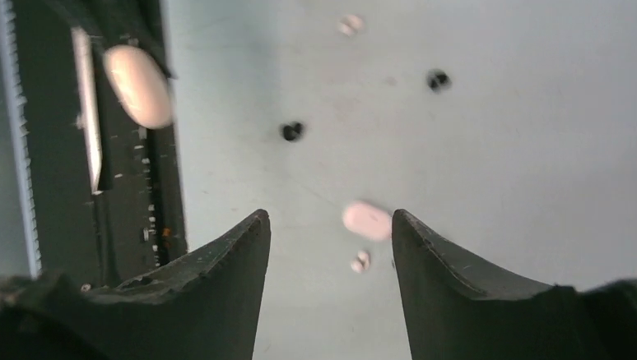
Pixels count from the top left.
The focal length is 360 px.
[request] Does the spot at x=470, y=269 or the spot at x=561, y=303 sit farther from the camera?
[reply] spot at x=470, y=269
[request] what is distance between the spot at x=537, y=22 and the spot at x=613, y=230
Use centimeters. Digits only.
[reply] 33.6
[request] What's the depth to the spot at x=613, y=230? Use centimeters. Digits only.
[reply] 52.3
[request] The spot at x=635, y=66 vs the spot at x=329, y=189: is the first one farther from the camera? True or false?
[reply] true
